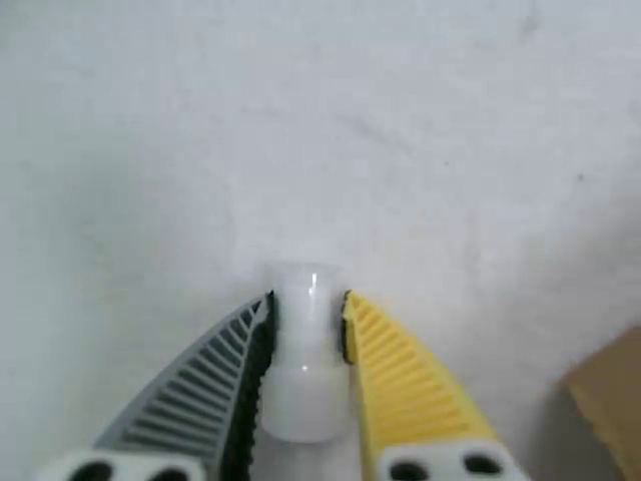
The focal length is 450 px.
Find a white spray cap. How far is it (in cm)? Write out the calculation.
Position in the image: (302, 376)
Opposite edges: (305, 263), (305, 443)
Span in the image = 443 - 263 = 180 px
Physical span ~ 4.7 cm
Distance from the camera = focal length * physical span / span in the image = 450 * 4.7 / 180 = 11.8 cm
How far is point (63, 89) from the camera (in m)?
0.156
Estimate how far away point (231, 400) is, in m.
0.094
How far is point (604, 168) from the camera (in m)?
0.114
